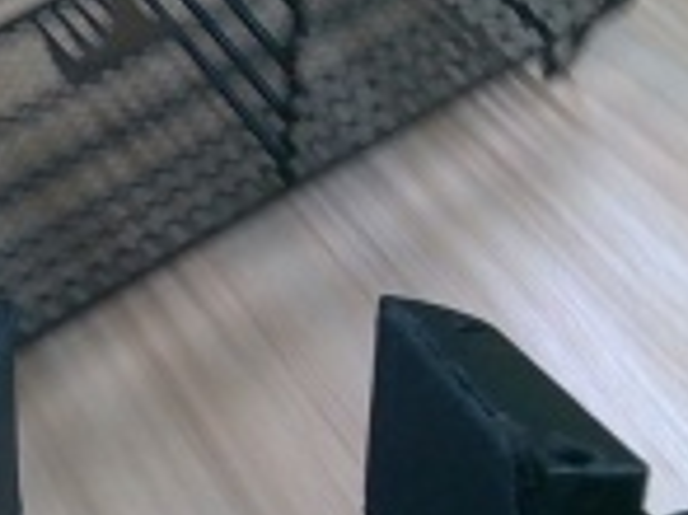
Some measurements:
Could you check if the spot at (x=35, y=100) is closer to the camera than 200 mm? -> no
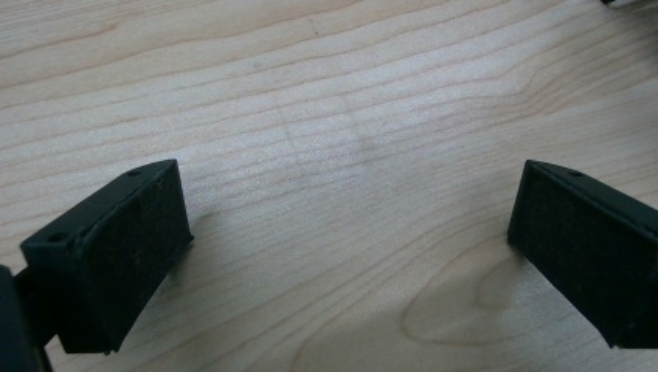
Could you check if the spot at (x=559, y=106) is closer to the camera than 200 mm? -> yes
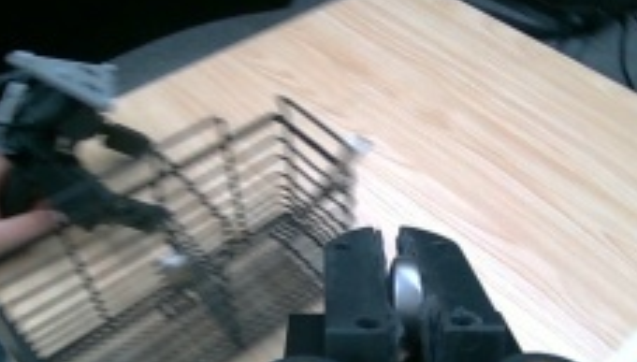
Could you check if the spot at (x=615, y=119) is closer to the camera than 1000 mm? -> yes
